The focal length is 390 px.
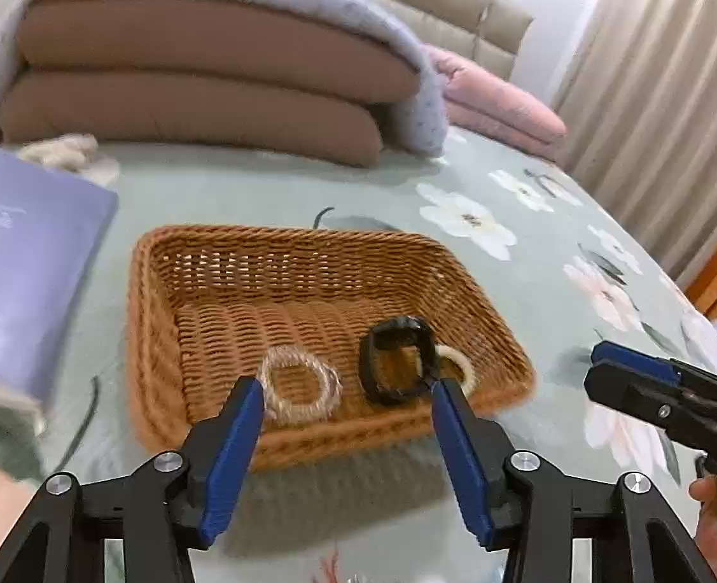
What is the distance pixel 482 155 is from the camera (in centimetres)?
105.7

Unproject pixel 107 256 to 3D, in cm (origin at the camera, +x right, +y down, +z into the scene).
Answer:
(-23.3, -3.2, 31.0)

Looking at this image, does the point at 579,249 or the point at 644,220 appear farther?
the point at 644,220

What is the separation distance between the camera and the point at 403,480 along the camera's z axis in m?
0.262

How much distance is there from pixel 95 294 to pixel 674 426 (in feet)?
1.295

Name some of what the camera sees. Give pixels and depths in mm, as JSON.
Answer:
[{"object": "green floral bedspread", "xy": [537, 242], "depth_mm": 701}]

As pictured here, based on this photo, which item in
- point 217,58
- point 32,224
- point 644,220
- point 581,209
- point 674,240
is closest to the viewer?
point 32,224

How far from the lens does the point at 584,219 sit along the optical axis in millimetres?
1020

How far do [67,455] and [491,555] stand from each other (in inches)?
11.80

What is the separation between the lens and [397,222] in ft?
1.789

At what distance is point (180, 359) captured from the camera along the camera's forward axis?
257mm

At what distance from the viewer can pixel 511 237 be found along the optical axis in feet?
2.161

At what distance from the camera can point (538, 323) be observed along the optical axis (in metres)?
0.481

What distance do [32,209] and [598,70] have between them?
248.5 centimetres

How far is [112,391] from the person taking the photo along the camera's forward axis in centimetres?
22.8

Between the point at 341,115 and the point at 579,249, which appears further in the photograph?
the point at 579,249

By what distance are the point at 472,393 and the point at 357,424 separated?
14.7 centimetres

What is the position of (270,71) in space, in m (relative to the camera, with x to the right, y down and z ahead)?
(-0.126, -0.315, 0.491)
